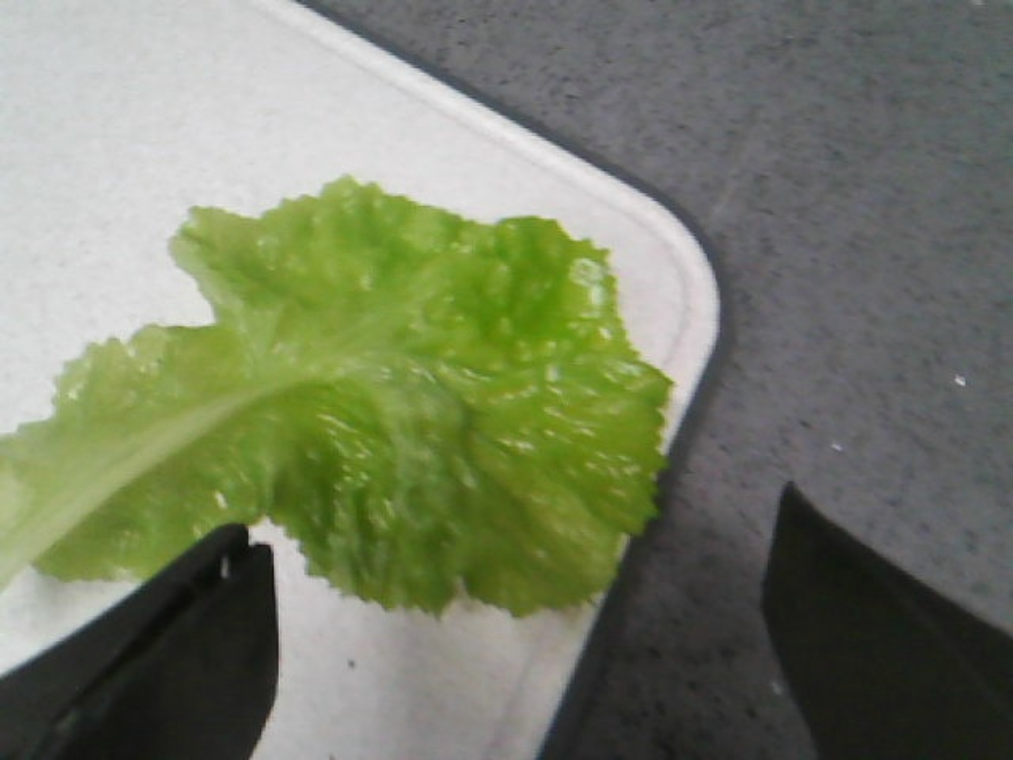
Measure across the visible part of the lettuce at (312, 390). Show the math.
Real size ≈ 14.0 cm
Edges: (63, 375), (660, 411)
Apparent size = √((660 − 63)² + (411 − 375)²) = 598 px
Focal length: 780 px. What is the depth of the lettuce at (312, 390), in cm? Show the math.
Depth = focal length × real size ÷ apparent size = 780 × 14.0 ÷ 598 = 18.3 cm
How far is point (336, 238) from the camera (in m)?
0.210
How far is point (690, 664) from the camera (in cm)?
19.8
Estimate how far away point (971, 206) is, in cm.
27.9
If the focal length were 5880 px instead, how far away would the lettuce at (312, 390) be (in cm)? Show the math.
Depth = focal length × real size ÷ apparent size = 5880 × 14.0 ÷ 598 = 137.7 cm
